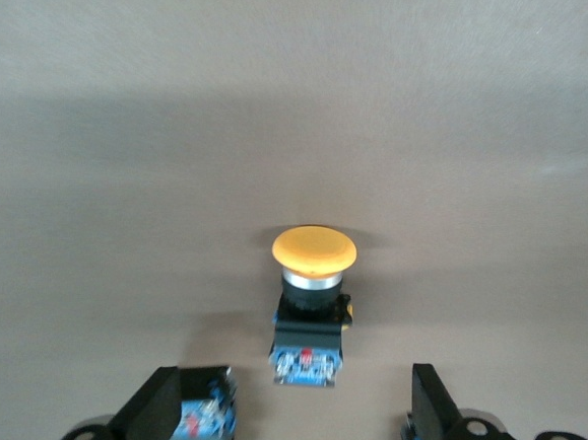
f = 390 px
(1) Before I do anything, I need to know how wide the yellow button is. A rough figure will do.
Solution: 4cm.
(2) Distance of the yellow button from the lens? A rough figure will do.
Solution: 18cm.
